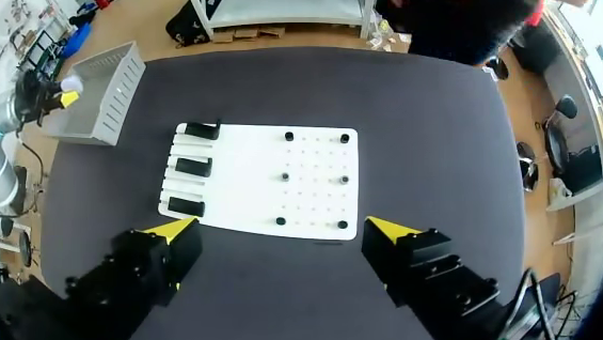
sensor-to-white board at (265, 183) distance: 310 mm.
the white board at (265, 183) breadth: 159 mm.
